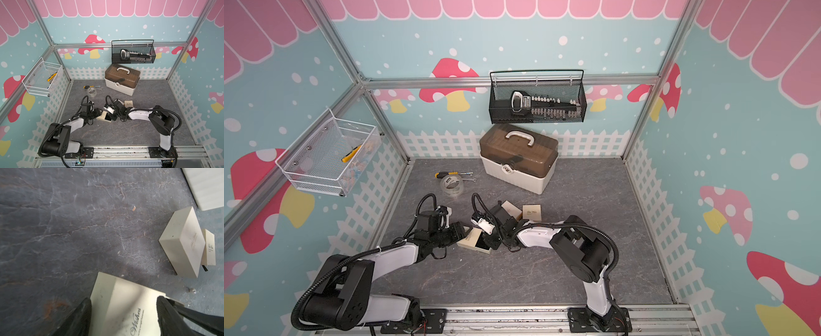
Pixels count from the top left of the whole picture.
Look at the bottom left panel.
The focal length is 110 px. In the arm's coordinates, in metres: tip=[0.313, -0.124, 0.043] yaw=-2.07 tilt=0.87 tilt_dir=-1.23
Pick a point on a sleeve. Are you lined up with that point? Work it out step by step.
Sleeve: pixel (118, 288)
Where the gripper would land, going straight down: (123, 303)
Gap right in the image ~ -0.009 m
Gap up in the image ~ 0.015 m
Image right, in the arm's axes = (cos(yaw), sin(yaw)) = (cos(-2.07), sin(-2.07)) = (-0.479, -0.878)
Image up, in the arm's axes = (-sin(yaw), cos(yaw)) = (0.878, -0.479)
Move = gap right * image right + gap up * image up = -0.009 * (-0.479, -0.878) + 0.015 * (0.878, -0.479) = (0.017, 0.001) m
Target = tip + move = (0.313, -0.124) + (0.017, 0.001) = (0.330, -0.123) m
Length of the move = sqrt(0.017**2 + 0.001**2) = 0.017 m
Lined up (within 0.02 m)? 0.017 < 0.02, so yes
